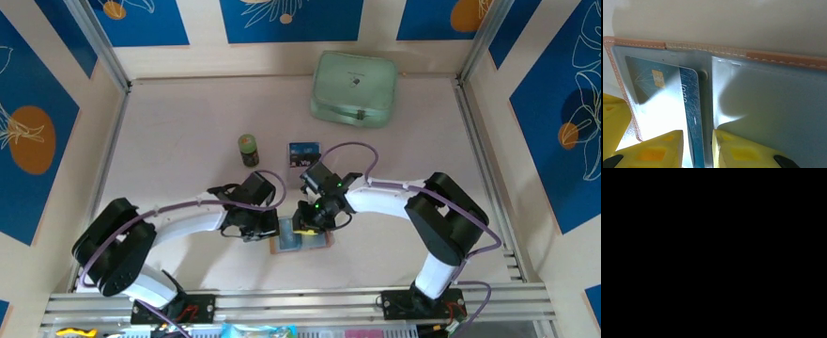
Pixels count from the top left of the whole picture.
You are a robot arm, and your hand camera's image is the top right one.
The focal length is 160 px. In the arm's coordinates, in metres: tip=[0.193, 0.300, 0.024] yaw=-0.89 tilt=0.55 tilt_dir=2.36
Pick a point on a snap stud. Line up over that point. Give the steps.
Snap stud: at (704, 74)
Where the gripper would land: (699, 135)
Error right in the picture ~ 0.000 m
Error up in the picture ~ 0.040 m
Picture right, in the arm's axes = (cos(yaw), sin(yaw)) = (cos(-0.89), sin(-0.89)) = (0.629, -0.777)
Picture up, in the arm's axes = (-sin(yaw), cos(yaw)) = (0.777, 0.629)
Move = error right * picture right + error up * picture up = 0.000 * (0.629, -0.777) + 0.040 * (0.777, 0.629) = (0.031, 0.025) m
Goal = tip + move = (0.193, 0.300) + (0.031, 0.025) = (0.224, 0.325) m
Distance to move = sqrt(0.031**2 + 0.025**2) = 0.040 m
Already lined up (within 0.02 m)? 0.040 >= 0.02, so no
